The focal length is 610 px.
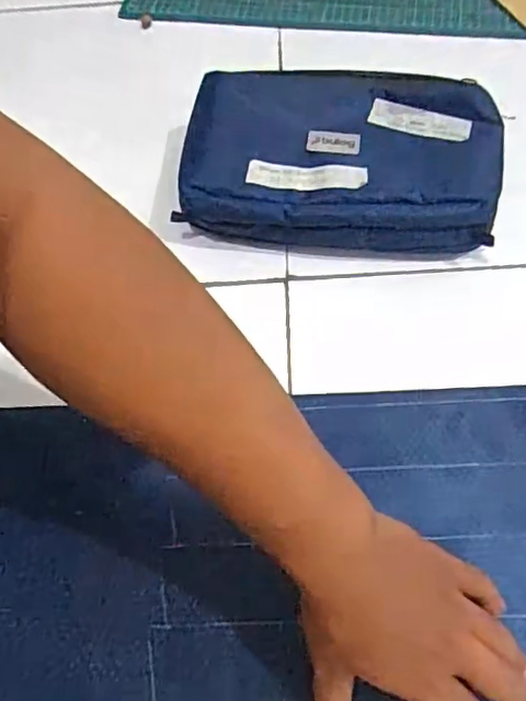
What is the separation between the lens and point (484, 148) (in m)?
0.48

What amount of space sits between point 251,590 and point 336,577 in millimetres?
136

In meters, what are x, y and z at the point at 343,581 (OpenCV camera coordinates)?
(0.040, 0.110, 0.305)

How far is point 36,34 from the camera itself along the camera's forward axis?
2.457 feet

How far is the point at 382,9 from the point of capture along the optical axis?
0.66m

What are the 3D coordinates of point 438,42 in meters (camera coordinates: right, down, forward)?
(0.194, -0.339, 0.635)

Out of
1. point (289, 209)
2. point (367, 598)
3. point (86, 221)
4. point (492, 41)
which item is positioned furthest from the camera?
point (492, 41)

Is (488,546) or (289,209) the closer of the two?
(488,546)

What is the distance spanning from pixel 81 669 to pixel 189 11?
66.0cm

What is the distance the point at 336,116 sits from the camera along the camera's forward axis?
518mm

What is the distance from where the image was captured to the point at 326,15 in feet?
2.17

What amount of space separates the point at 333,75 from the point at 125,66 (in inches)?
13.22

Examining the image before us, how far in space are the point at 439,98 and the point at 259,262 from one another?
0.21 meters

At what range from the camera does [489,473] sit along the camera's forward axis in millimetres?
436

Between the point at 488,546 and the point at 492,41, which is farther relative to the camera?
the point at 492,41

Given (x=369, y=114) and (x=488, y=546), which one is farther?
(x=369, y=114)

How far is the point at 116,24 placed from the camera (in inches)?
27.77

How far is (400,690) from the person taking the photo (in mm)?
331

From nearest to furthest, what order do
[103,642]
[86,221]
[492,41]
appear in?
[86,221] → [103,642] → [492,41]

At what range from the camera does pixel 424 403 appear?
45.7 centimetres

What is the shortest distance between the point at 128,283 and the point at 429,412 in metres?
0.28

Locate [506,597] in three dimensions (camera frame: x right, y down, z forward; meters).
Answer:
(0.159, 0.158, 0.404)

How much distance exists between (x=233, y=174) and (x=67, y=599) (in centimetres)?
33.2
